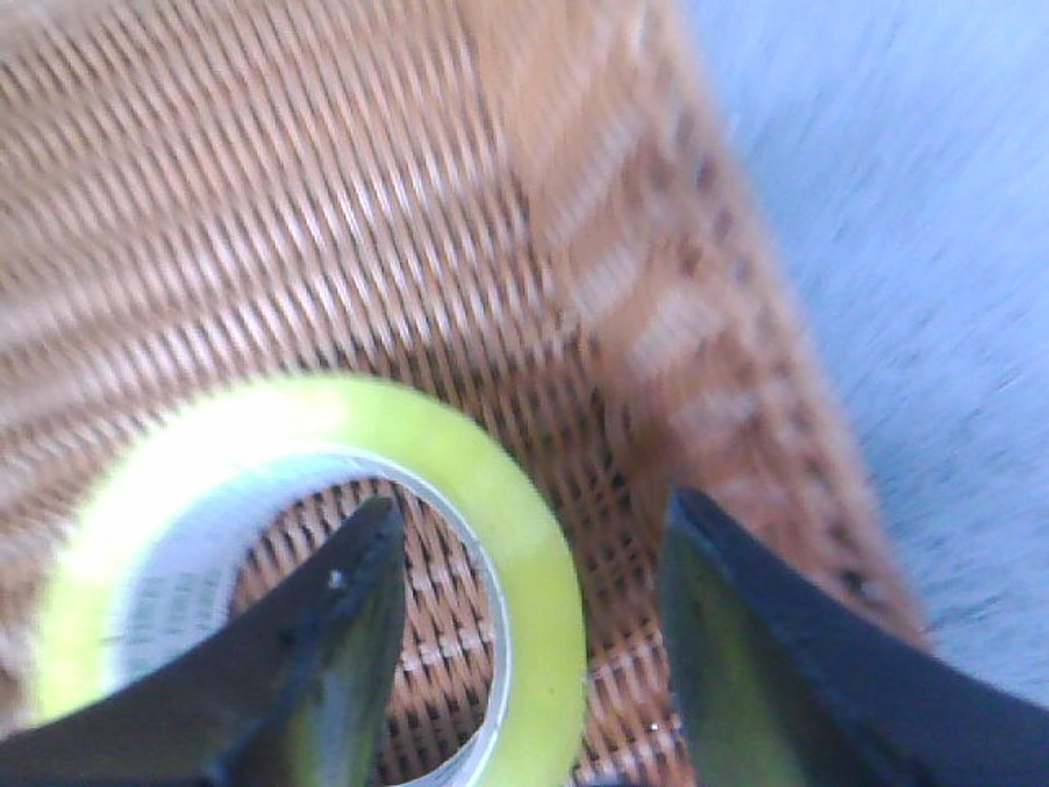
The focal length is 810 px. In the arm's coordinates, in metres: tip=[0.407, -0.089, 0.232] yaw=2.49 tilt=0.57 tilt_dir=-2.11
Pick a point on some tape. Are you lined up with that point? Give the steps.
Tape: pixel (140, 589)
Going straight down, the gripper lands at: (532, 573)
Offset right in the picture ≈ -0.081 m
Offset up in the picture ≈ -0.005 m
Picture right, in the arm's axes = (cos(yaw), sin(yaw)) = (cos(2.49), sin(2.49)) = (-0.795, 0.606)
Picture up, in the arm's axes = (-sin(yaw), cos(yaw)) = (-0.606, -0.795)
Move = offset right * picture right + offset up * picture up = -0.081 * (-0.795, 0.606) + (-0.005) * (-0.606, -0.795) = (0.067, -0.045) m
New position = tip + move = (0.407, -0.089) + (0.067, -0.045) = (0.474, -0.134) m
Distance to move = sqrt(0.067^2 + (-0.045)^2) = 0.081 m
Lined up (within 0.02 m)? 0.081 >= 0.02, so no
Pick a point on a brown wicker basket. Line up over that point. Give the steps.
Brown wicker basket: pixel (479, 204)
Going straight down, the gripper lands at: (532, 573)
Offset right in the picture ≈ -0.019 m
Offset up in the picture ≈ 0.099 m
Picture right, in the arm's axes = (cos(yaw), sin(yaw)) = (cos(2.49), sin(2.49)) = (-0.795, 0.606)
Picture up, in the arm's axes = (-sin(yaw), cos(yaw)) = (-0.606, -0.795)
Move = offset right * picture right + offset up * picture up = -0.019 * (-0.795, 0.606) + 0.099 * (-0.606, -0.795) = (-0.045, -0.090) m
New position = tip + move = (0.407, -0.089) + (-0.045, -0.090) = (0.362, -0.179) m
Distance to move = sqrt((-0.045)^2 + (-0.090)^2) = 0.101 m
Lined up before moving (within 0.02 m)? 0.101 >= 0.02, so no
